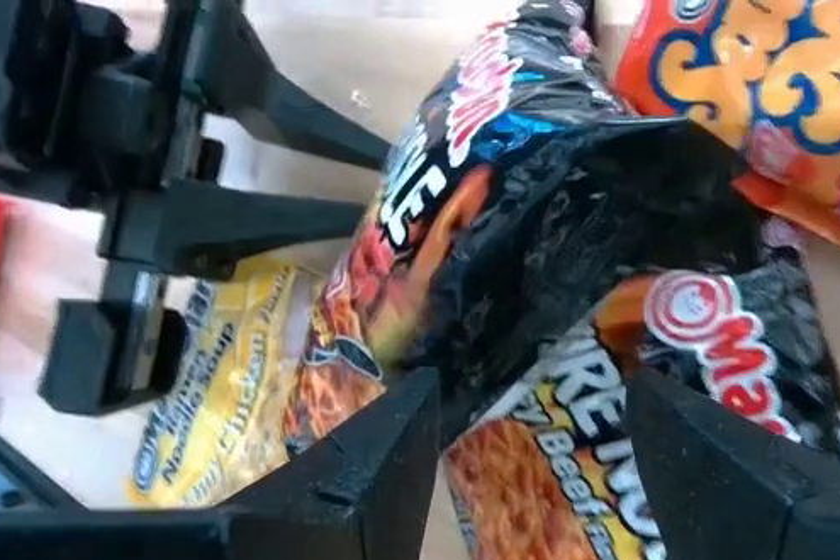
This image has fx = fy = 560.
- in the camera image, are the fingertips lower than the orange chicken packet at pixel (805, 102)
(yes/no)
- Yes
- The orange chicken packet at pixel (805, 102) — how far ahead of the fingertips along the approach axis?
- 0.036 m
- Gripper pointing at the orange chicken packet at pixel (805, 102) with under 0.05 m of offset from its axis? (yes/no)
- No
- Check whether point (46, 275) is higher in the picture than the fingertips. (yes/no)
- Yes
